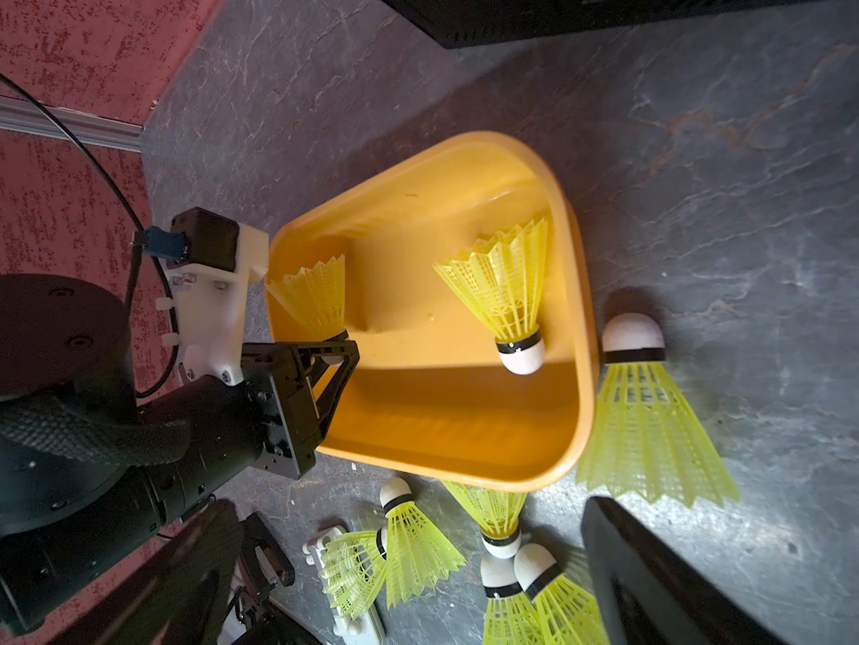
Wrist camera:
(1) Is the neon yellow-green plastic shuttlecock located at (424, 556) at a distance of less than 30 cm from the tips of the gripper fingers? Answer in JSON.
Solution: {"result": true}
